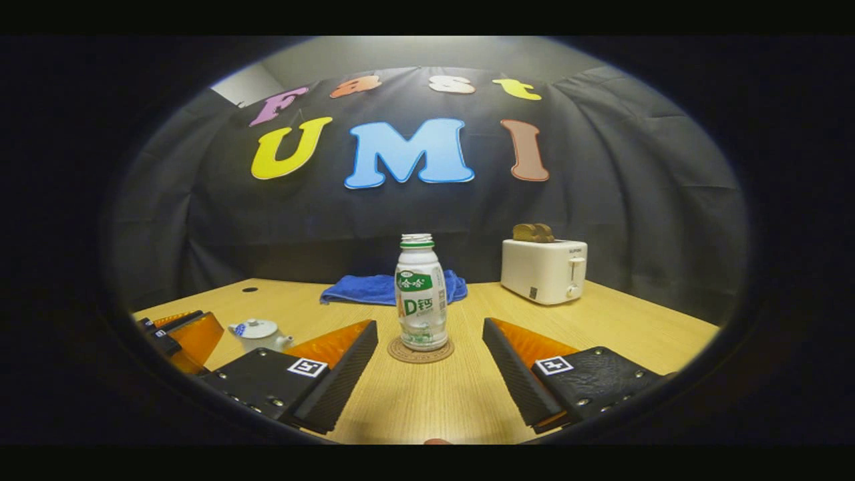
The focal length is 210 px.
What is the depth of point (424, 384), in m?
0.190
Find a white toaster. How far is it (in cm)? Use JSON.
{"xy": [543, 271], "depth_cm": 41.2}
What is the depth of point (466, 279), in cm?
67.2
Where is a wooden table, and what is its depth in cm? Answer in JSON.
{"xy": [601, 321], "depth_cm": 28.7}
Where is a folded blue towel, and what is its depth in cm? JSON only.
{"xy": [381, 288], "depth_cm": 52.1}
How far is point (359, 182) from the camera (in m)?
0.581
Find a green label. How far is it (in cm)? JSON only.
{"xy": [414, 282], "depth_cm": 25.0}
